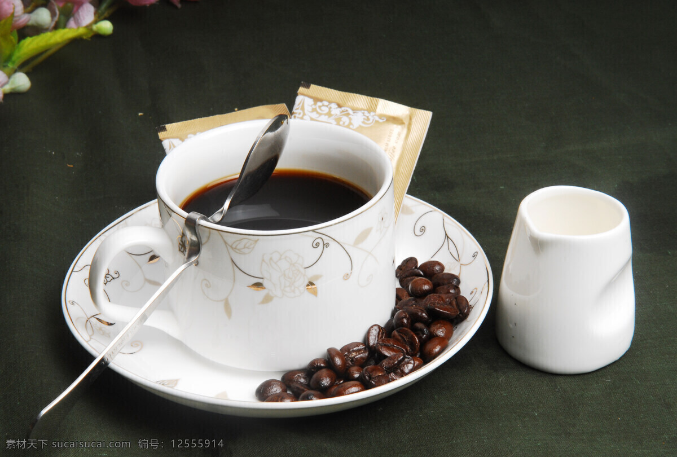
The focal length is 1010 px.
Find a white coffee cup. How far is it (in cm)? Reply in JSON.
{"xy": [267, 266], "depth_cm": 31.6}
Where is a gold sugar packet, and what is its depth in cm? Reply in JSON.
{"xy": [370, 124], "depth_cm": 42.3}
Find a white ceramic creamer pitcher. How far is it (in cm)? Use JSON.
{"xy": [568, 281], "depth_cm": 33.8}
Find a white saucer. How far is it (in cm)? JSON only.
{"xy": [241, 385], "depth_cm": 33.5}
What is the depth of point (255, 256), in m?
0.315
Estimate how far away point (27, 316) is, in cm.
38.9
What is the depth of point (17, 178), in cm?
47.1
